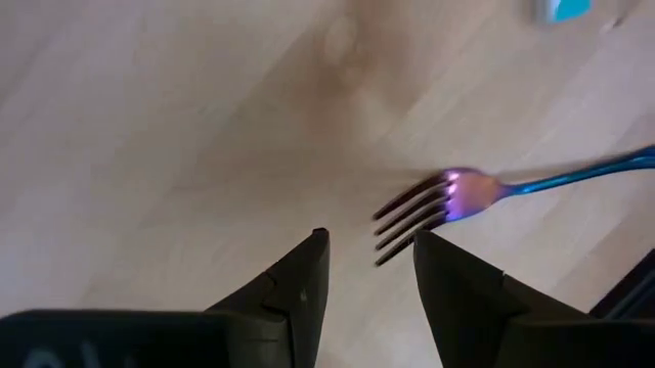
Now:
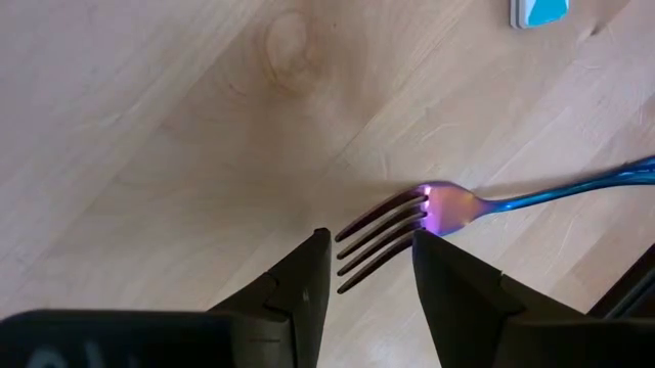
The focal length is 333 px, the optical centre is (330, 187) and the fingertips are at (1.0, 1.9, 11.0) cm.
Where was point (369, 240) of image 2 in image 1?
[400, 220]
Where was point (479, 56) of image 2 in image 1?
[508, 50]
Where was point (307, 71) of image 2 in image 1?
[356, 66]
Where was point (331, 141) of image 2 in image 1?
[373, 129]
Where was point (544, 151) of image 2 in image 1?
[565, 137]
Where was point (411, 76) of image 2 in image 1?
[447, 68]
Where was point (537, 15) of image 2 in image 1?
[563, 11]
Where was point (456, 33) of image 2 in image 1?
[488, 29]
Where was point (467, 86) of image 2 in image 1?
[496, 77]
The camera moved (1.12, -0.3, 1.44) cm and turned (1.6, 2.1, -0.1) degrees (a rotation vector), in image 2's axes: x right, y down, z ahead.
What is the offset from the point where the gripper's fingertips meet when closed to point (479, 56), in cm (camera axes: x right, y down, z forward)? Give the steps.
Same point in image 1: (508, 50)
Lens distortion: small
Without the rotation = (508, 50) rotated by (-1.6, -2.1, 0.1) degrees = (491, 63)
Parallax in x = 491 − 479 = 12 px
Pixels from centre = 491 − 330 = 161 px
Depth = (focal length × move right − pixels from centre × move ahead) / parallax = (333 × 1.12 − 161 × 1.44) / 12 = (372.96 − 231.84) / 12 = 141.12 / 12 = 11.8 cm
Right of the camera = (x − centre x) × depth / focal length = (479 − 330) × 11.8 / 333 = 5.3 cm
Down from the camera = (y − centre y) × depth / focal length = (56 − 187) × 11.8 / 333 = -4.6 cm
Offset = (right, down, depth) − fingertips = (5.3, -4.6, 11.8) − (1.0, 1.9, 11.0) = (4.3, -6.5, 0.8) cm
Is that point where the fingertips would close? no
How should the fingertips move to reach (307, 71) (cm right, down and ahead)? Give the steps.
Same point in image 1: (356, 66)
Lens distortion: small
Without the rotation = (356, 66) rotated by (-1.6, -2.1, 0.1) degrees = (344, 77)
Parallax in x = 344 − 307 = 37 px
Pixels from centre = 344 − 330 = 14 px
Depth = (focal length × move right − pixels from centre × move ahead) / parallax = (333 × 1.12 − 14 × 1.44) / 37 = (372.96 − 20.16) / 37 = 352.8 / 37 = 9.5 cm
Right of the camera = (x − centre x) × depth / focal length = (307 − 330) × 9.5 / 333 = -0.7 cm
Down from the camera = (y − centre y) × depth / focal length = (71 − 187) × 9.5 / 333 = -3.3 cm
Offset = (right, down, depth) − fingertips = (-0.7, -3.3, 9.5) − (1.0, 1.9, 11.0) = (-1.7, -5.2, -1.5) cm
Is that point where the fingertips would close? no
